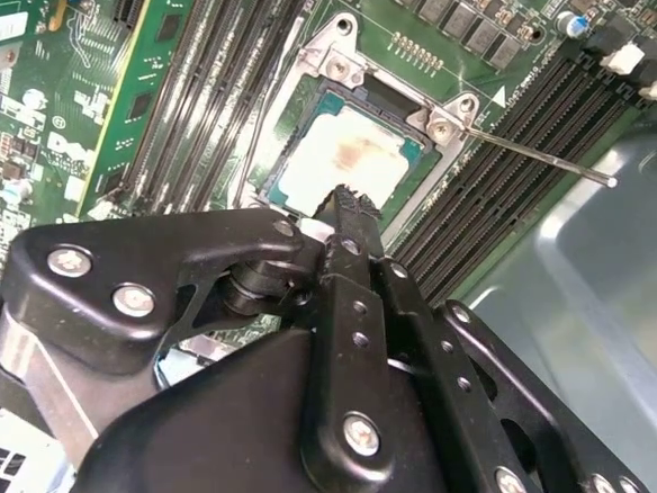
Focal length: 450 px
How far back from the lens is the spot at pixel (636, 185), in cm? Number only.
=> 17.4
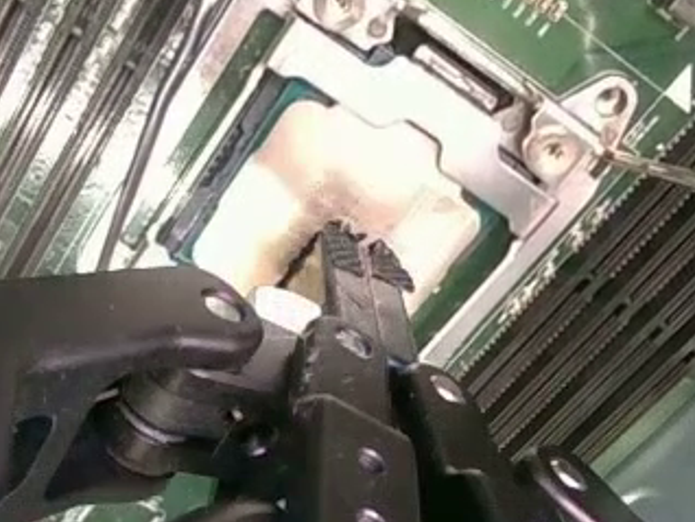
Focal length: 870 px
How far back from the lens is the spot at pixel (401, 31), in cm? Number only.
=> 15.3
